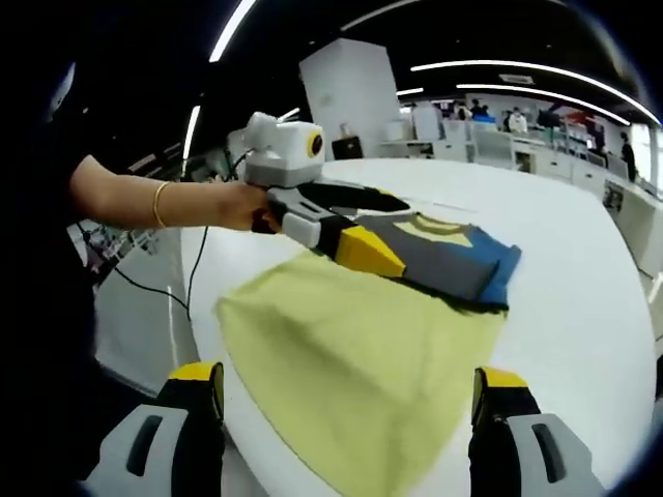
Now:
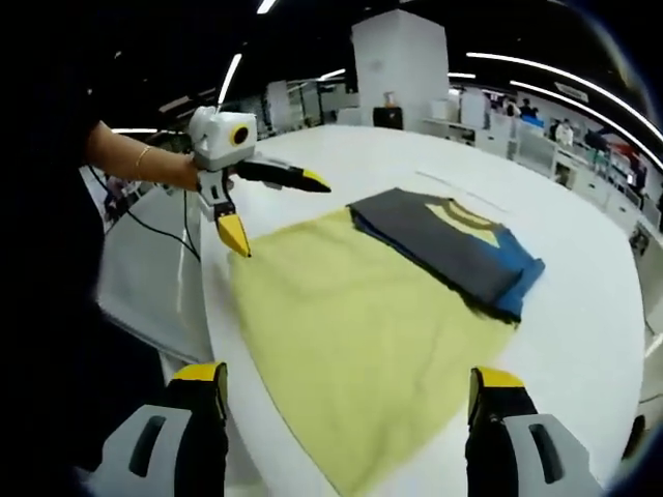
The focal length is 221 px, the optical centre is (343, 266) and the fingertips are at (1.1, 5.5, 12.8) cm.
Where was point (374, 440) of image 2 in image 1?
[385, 454]
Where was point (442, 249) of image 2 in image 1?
[416, 261]
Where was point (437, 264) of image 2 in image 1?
[414, 276]
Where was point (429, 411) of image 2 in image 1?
[434, 415]
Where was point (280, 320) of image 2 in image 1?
[273, 356]
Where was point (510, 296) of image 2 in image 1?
[492, 288]
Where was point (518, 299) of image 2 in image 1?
[501, 288]
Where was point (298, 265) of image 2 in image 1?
[282, 303]
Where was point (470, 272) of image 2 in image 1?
[448, 276]
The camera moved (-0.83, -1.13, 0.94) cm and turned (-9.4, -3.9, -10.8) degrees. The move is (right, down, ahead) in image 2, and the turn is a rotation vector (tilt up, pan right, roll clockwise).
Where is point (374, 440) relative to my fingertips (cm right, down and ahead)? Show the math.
Match in image 1: (385, 454)
Lens distortion: too large to triangulate
Estimated depth ~ 13.6 cm
Right of the camera ~ 2.4 cm
Down from the camera ~ 14.0 cm
Offset = (right, down, depth) - fingertips = (2.4, 14.0, 13.6) - (1.1, 5.5, 12.8) = (1.3, 8.5, 0.8) cm
Is that point where the fingertips would close? no
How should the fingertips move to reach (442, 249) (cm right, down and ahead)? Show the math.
Match in image 1: (416, 261)
Lens distortion: small
With the camera's turn undone = (416, 261) rotated by (9.4, 3.9, 10.8) degrees = (437, 240)
Parallax in y = 240 - 249 = -9 px, too small to triangulate
Estimated depth ~ 29.3 cm
Right of the camera ~ 14.1 cm
Down from the camera ~ -2.6 cm
Offset = (right, down, depth) - fingertips = (14.1, -2.6, 29.3) - (1.1, 5.5, 12.8) = (13.0, -8.1, 16.5) cm
Is that point where the fingertips would close? no
